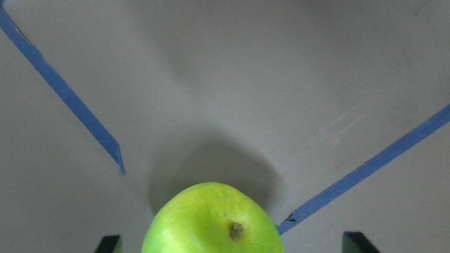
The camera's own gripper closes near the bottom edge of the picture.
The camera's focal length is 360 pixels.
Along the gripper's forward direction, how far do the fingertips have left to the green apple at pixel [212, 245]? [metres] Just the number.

0.033

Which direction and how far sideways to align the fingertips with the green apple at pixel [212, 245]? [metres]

left by 0.007

